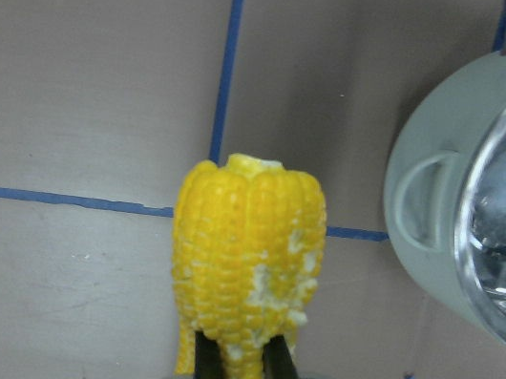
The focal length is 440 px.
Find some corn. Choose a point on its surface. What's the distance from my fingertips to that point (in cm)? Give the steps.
Where the fingertips would meet: pixel (237, 356), depth ≈ 16.0 cm
Corn: pixel (250, 217), depth ≈ 12.8 cm
Ahead = object depth - fingertip depth = 12.8 - 16.0 = -3.2 cm
Right of the fingertips ≈ 0.1 cm
Down from the fingertips ≈ -5.2 cm
Straight-line distance = sqrt(ahead^2 + right^2 + down^2) = sqrt((-3.2)^2 + 0.1^2 + (-5.2)^2) = 6.1 cm
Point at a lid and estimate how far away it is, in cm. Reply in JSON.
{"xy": [481, 214], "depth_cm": 39.5}
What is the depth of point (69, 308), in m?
0.452
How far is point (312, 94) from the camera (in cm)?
41.3
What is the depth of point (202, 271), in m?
0.134
